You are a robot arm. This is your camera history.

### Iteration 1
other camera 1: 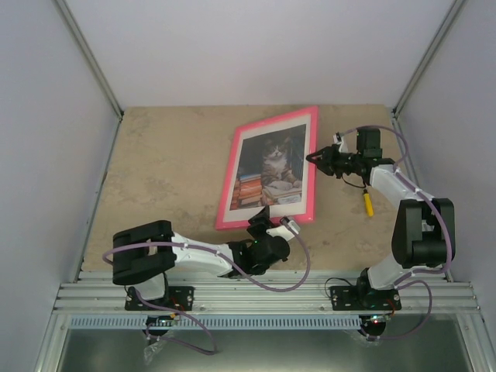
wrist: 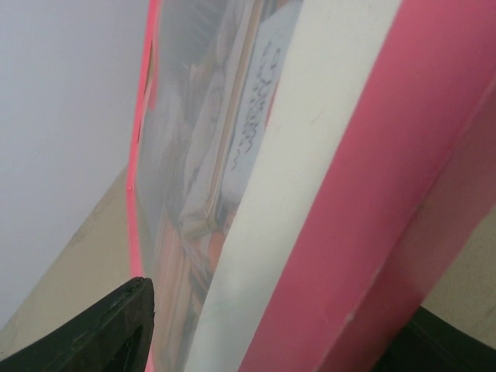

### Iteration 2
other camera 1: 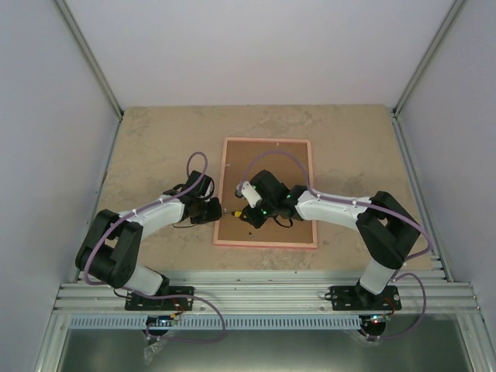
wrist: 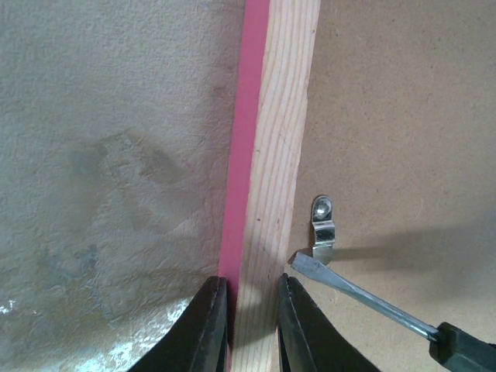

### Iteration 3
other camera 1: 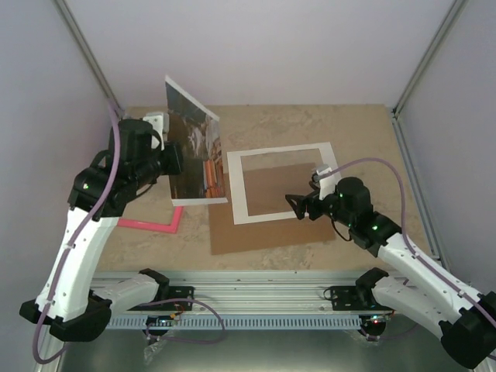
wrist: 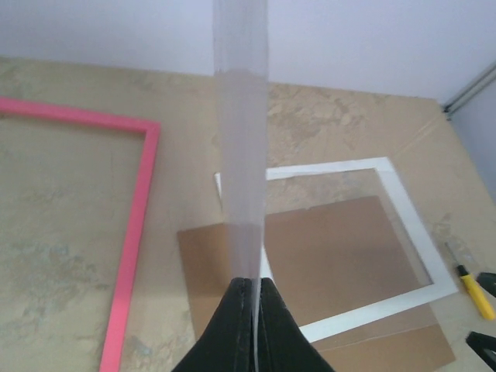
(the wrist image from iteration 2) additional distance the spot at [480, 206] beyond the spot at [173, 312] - 35 mm.
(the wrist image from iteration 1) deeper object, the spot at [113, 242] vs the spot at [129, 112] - The spot at [129, 112].
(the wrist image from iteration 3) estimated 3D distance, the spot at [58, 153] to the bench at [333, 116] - 560 mm.
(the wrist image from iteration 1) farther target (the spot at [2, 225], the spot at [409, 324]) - The spot at [2, 225].
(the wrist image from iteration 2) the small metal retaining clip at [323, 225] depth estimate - 101 mm.
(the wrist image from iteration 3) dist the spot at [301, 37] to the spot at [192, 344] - 583 mm.
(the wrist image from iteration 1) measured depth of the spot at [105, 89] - 544 mm.
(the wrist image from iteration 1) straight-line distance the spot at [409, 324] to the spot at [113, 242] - 472 mm.
